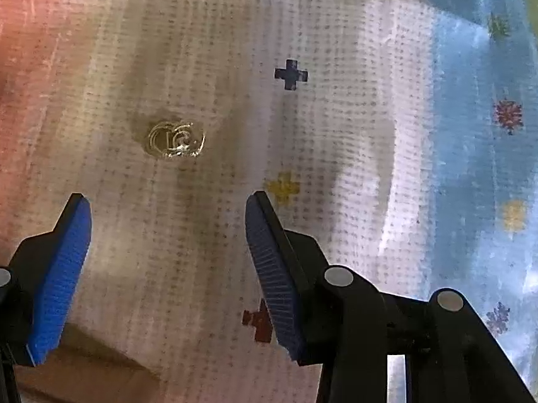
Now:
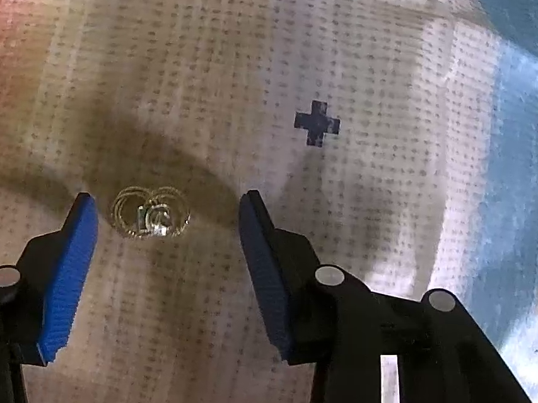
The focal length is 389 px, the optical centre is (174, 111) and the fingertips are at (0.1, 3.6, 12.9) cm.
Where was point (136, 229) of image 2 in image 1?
[167, 148]
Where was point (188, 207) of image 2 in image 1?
[202, 134]
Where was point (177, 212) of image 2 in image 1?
[195, 138]
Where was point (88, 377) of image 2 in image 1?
[130, 274]
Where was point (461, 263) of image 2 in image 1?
[420, 179]
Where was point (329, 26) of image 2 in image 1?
[296, 9]
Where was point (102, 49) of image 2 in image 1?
[136, 33]
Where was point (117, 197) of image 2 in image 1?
[151, 130]
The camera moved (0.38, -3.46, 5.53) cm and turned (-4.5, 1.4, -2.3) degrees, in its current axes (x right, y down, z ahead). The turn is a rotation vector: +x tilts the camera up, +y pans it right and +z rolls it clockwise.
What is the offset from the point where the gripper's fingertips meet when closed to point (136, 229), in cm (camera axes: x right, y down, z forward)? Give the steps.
Match in image 1: (167, 148)
Lens distortion: small
Corrected for the turn = (167, 148) rotated by (4.5, -1.4, 2.3) degrees = (157, 117)
Disparity in y = 117 - 229 = -112 px
Pixels from centre = 117 - 111 = 6 px
Depth = (focal length · move down - pixels from centre · move ahead) / disparity = (389 · (-3.46) - 6 · 5.53) / (-112) = (-1345.94 - 33.18) / (-112) = -1379.12 / (-112) = 12.3 cm
Right of the camera ≈ -1.3 cm
Down from the camera ≈ 3.9 cm
Offset = (right, down, depth) - fingertips = (-1.3, 3.9, 12.3) - (0.1, 3.6, 12.9) = (-1.4, 0.3, -0.6) cm
Is that point where the fingertips would close? yes
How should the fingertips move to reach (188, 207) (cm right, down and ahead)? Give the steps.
Match in image 1: (202, 134)
Lens distortion: small
Corrected for the turn = (202, 134) rotated by (4.5, -1.4, 2.3) degrees = (192, 104)
Disparity in y = 104 - 207 = -103 px
Pixels from centre = 104 - 111 = -7 px
Depth = (focal length · move down - pixels from centre · move ahead) / disparity = (389 · (-3.46) - (-7) · 5.53) / (-103) = (-1345.94 - (-38.71)) / (-103) = -1307.23 / (-103) = 12.7 cm
Right of the camera = (x - centre x) · depth / focal length = (188 - 174) · 12.7 / 389 = 0.5 cm
Down from the camera = (y - centre y) · depth / focal length = (207 - 111) · 12.7 / 389 = 3.1 cm
Offset = (right, down, depth) - fingertips = (0.5, 3.1, 12.7) - (0.1, 3.6, 12.9) = (0.4, -0.5, -0.2) cm
Is that point where the fingertips would close? yes
